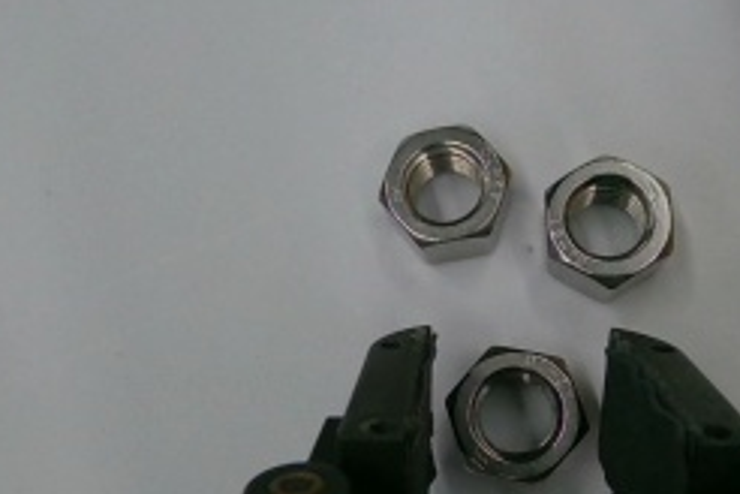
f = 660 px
is the shiny silver hexagonal steel nut at (437, 152) thinner than 0.04 m across
(yes/no)
Answer:
Yes.
depth of the shiny silver hexagonal steel nut at (437, 152)
In meters, please.
Answer:
0.118 m.
Determine the physical width of the hex nut at (509, 365). In meters, please.
Answer:
0.024 m.
how far is the shiny silver hexagonal steel nut at (437, 152) from the hex nut at (509, 365) in real life
In meters, please.
Answer:
0.041 m.
